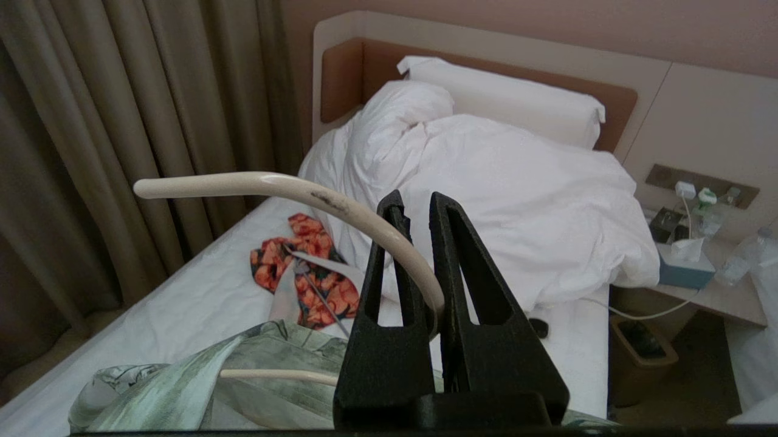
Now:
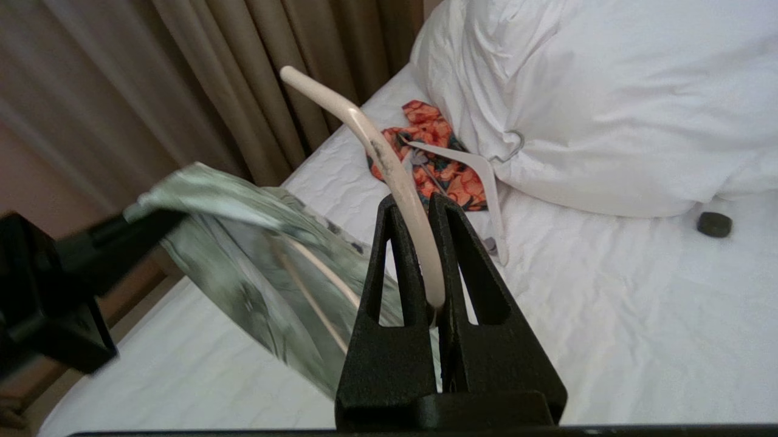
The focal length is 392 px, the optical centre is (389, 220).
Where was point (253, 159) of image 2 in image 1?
[122, 259]
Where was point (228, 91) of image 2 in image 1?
[103, 188]
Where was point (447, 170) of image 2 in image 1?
[327, 280]
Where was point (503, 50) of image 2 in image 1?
[376, 182]
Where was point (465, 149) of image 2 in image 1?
[344, 261]
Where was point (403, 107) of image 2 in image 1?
[289, 218]
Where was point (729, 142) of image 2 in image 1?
[538, 265]
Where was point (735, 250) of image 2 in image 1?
[551, 348]
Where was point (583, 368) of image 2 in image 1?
out of view
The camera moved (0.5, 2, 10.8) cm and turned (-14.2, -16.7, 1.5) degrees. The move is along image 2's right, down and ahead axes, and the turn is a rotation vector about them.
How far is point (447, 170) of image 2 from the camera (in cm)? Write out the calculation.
Match in image 1: (327, 280)
Lens distortion: small
Without the rotation = (327, 280) rotated by (14.2, 16.7, -1.5) degrees = (443, 182)
Disparity in y = 182 - 170 = 12 px
Pixels from centre = 182 - 220 = -38 px
Depth = (focal length * move down - pixels from centre * move ahead) / disparity = (392 * 2 - (-38) * 10.8) / 12 = (784 - (-410.4)) / 12 = 1194.4 / 12 = 99.5 cm
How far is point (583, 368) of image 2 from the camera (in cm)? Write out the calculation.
Match in image 1: out of view, so can't triangulate
Depth by eye ≈ 69.6 cm
